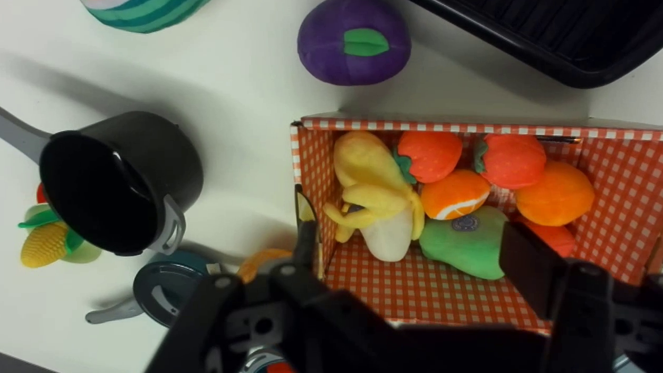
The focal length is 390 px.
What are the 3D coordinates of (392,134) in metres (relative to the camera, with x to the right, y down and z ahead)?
(0.055, -0.048, 0.352)

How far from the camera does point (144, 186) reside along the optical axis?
406 mm

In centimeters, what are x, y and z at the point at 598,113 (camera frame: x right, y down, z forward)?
(22.9, -6.2, 33.1)

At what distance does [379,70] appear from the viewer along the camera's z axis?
0.278 m

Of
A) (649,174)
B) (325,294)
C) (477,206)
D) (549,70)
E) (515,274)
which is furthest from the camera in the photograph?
(477,206)

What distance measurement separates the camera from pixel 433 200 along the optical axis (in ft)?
1.082

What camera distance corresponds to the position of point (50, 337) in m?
0.564

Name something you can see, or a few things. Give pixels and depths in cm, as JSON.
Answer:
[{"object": "green plush", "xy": [465, 242], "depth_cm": 33.4}, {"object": "banana plushie", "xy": [378, 193], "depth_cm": 30.8}, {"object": "purple toy", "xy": [354, 42], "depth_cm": 26.7}, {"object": "orange slice", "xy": [454, 193], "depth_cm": 32.0}, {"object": "box", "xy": [470, 126], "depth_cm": 24.8}]

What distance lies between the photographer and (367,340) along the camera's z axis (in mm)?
83

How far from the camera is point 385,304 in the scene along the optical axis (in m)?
0.343

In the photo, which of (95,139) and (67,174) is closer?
(95,139)

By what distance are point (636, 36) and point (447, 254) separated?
0.217m

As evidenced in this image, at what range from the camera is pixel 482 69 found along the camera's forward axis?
12.78 inches

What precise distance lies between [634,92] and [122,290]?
1.933ft

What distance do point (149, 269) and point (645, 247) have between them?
0.457 meters

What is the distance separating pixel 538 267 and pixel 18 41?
450mm

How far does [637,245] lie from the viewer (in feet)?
0.909

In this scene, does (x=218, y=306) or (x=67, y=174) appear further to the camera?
(x=67, y=174)
